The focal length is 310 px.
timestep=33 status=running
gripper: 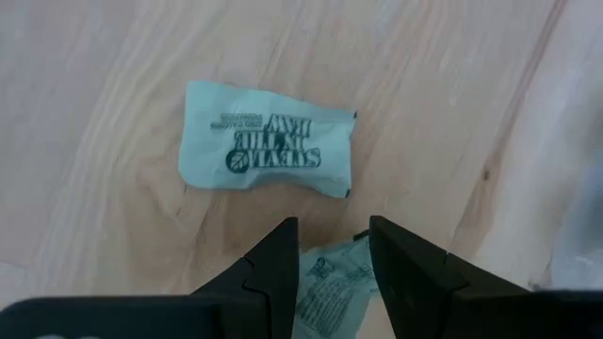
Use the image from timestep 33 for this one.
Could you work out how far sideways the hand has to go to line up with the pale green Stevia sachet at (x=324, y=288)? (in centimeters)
Left 0.3 centimetres
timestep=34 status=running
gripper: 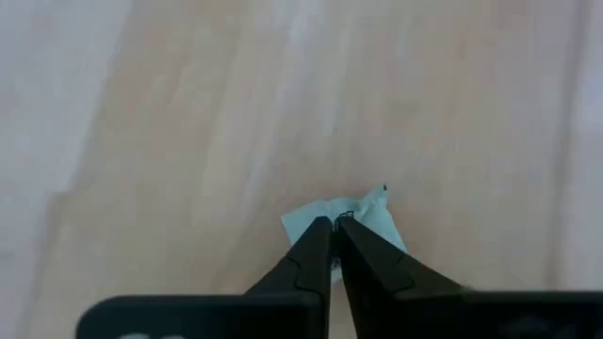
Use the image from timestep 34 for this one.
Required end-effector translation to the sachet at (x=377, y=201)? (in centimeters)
Right 1.9 centimetres; up 0.4 centimetres; forward 1.2 centimetres
